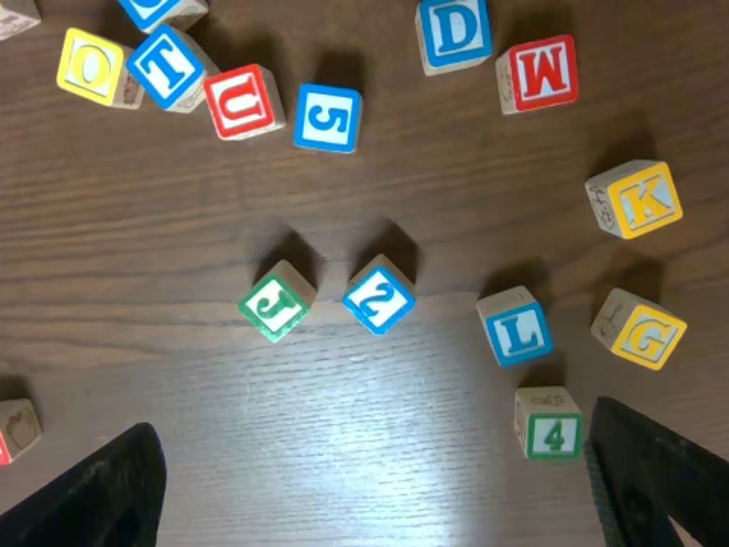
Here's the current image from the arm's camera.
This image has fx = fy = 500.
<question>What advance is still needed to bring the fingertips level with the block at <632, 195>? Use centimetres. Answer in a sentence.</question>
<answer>Depth-wise, along the approach, the block at <632, 195> lies in front of the fingers by 16.5 cm.</answer>
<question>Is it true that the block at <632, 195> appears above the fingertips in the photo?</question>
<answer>Yes.</answer>
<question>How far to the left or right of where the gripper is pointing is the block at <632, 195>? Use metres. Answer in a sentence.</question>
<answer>The horizontal offset in the image from the tool tip to the block at <632, 195> is 0.134 m to the right.</answer>
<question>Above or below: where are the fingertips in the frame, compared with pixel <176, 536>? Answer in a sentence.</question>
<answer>The fingertips appear above pixel <176, 536> in the frame.</answer>
